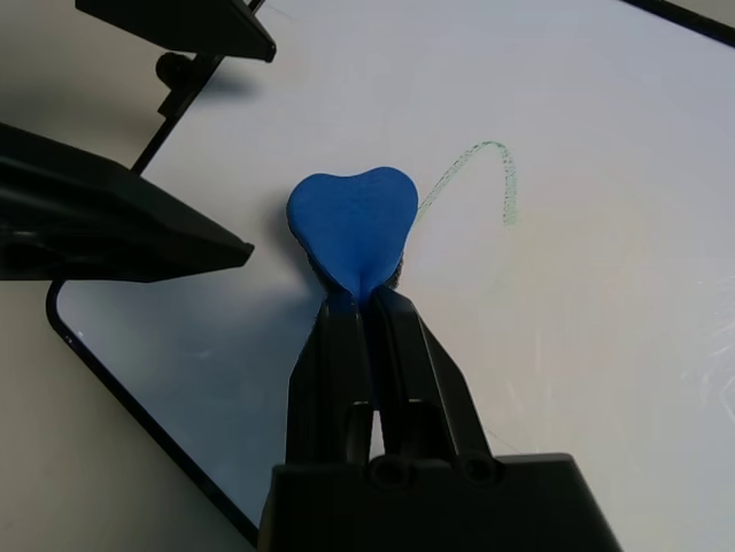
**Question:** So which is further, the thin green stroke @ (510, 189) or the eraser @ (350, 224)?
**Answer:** the thin green stroke

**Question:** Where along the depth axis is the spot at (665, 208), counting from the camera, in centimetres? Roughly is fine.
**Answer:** approx. 17 centimetres

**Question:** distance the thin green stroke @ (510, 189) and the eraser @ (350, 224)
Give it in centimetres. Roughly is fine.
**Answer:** approx. 8 centimetres

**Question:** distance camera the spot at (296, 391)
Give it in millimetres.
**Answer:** approx. 90 millimetres

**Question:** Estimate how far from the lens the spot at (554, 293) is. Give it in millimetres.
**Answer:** approx. 167 millimetres

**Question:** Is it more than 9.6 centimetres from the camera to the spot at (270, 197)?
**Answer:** yep

